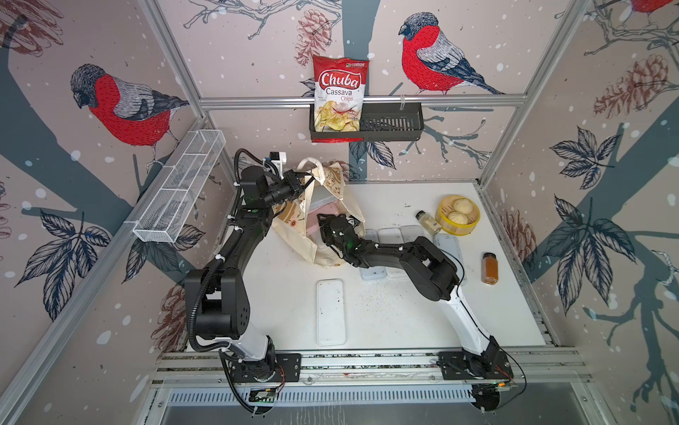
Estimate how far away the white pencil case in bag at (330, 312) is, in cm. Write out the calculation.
True size ~ 8.9 cm
Edges: (316, 312), (344, 311)
Size in the image = sqrt((344 - 316)**2 + (312 - 311)**2) = 28 px
Focal length ~ 260 px
Depth = focal length * true size / size in the image = 260 * 8.9 / 28 = 82.6 cm
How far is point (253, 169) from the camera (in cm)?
66.4
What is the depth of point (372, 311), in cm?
85.4
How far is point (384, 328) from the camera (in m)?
0.83
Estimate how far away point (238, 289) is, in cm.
46.0
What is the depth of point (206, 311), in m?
0.46
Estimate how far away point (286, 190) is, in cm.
73.1
